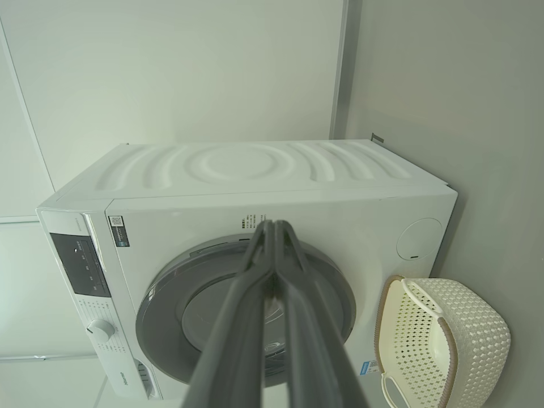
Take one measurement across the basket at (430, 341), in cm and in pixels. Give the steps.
Actual size ~ 29.0 cm
Edges: (375, 341), (510, 341)
Size in the image = 510 - 375 = 135 px
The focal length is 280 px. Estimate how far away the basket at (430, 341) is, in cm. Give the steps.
Depth = focal length * actual size / size in the image = 280 * 29.0 / 135 = 60.1 cm
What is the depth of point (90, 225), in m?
0.496
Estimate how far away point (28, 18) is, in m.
0.894
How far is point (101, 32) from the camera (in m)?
0.940
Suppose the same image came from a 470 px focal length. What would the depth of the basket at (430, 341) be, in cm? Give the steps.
Depth = focal length * actual size / size in the image = 470 * 29.0 / 135 = 101.0 cm
